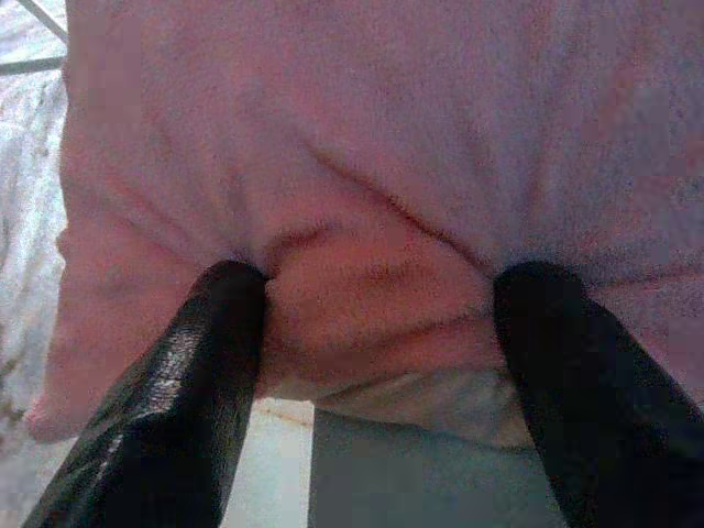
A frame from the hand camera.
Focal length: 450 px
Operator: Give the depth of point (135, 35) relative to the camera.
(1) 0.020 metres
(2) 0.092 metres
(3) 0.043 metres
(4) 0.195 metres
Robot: 2
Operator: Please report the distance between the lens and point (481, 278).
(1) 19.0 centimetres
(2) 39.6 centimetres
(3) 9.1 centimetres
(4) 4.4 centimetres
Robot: 3
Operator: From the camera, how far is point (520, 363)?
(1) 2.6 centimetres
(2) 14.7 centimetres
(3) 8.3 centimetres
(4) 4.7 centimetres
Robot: 3
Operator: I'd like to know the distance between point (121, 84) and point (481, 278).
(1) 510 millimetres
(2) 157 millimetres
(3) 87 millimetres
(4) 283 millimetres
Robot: 3
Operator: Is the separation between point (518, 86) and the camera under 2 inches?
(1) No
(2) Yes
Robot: 1
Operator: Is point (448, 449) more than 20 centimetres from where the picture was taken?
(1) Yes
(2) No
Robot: 2
